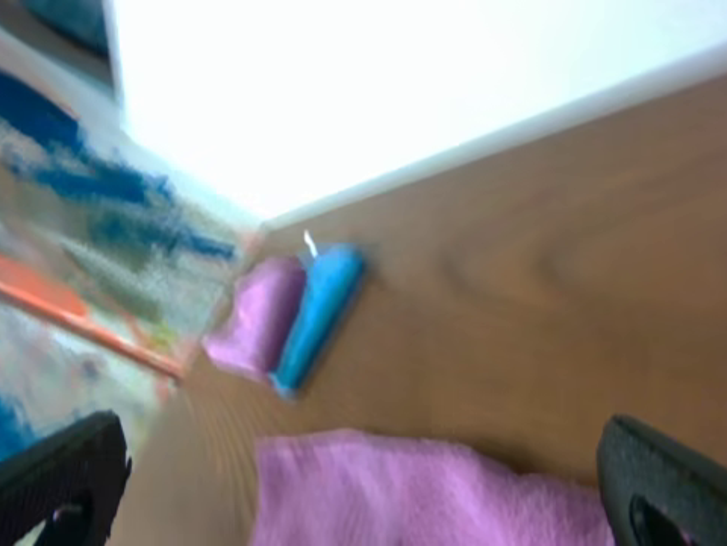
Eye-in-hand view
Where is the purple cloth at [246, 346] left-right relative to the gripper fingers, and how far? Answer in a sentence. The sideways correction needed to align the end effector with the purple cloth at [246, 346] is 10.4 centimeters to the left.
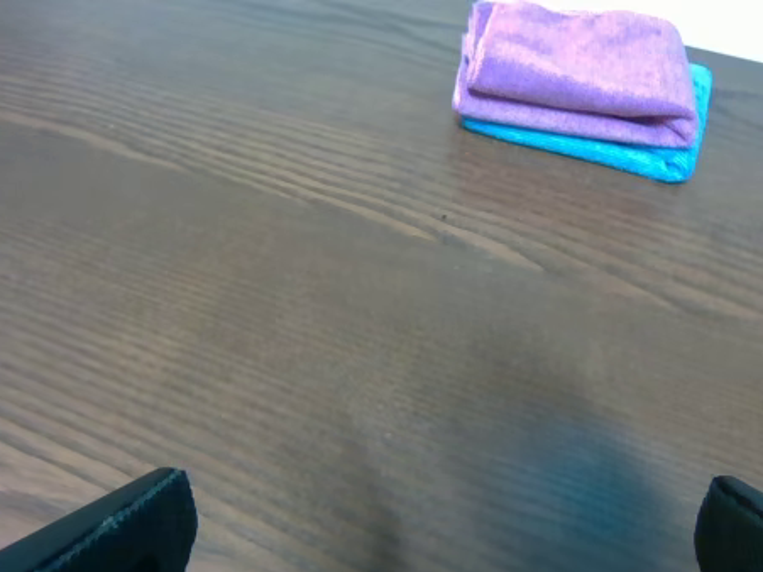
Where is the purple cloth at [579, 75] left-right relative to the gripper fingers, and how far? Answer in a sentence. The sideways correction needed to align the end effector with the purple cloth at [579, 75] is 8.4 centimeters to the right.
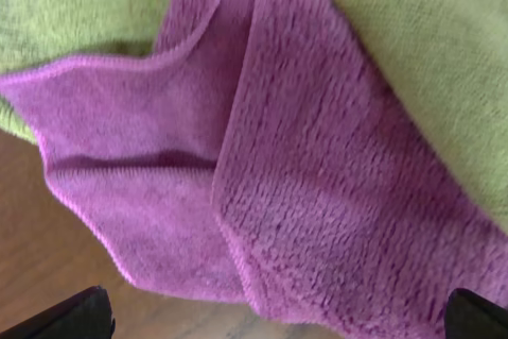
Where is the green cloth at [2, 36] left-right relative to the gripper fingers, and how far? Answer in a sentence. The sideways correction needed to align the end effector with the green cloth at [2, 36] is 11.9 centimeters to the left.
